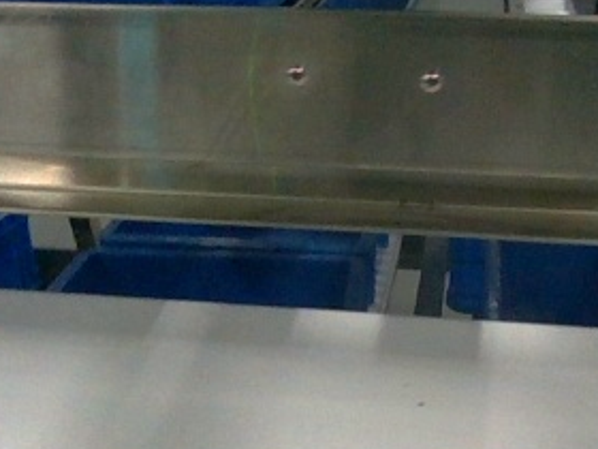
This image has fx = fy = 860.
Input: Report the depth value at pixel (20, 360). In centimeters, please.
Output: 47.1 centimeters
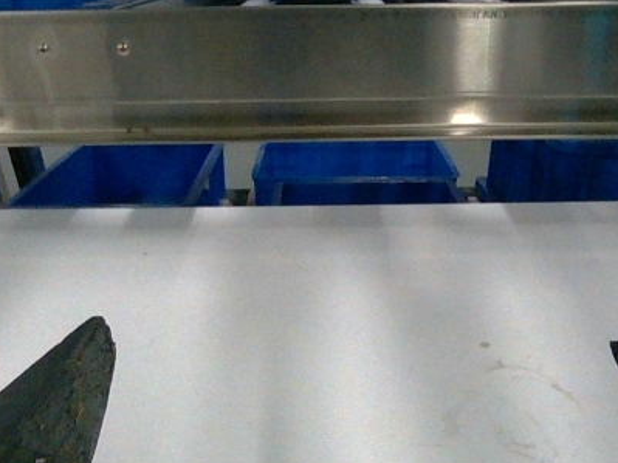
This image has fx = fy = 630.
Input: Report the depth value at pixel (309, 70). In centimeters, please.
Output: 44.6 centimeters
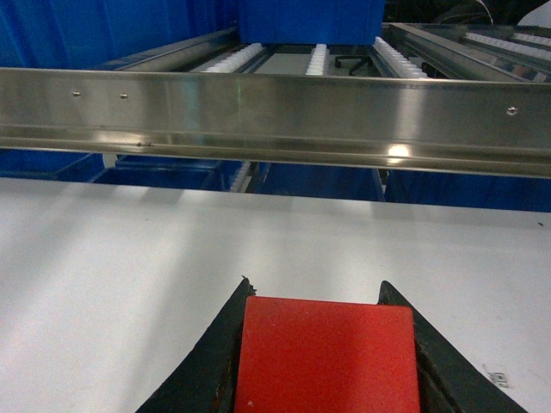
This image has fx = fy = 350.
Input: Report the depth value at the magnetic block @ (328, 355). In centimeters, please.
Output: 6.8 centimeters
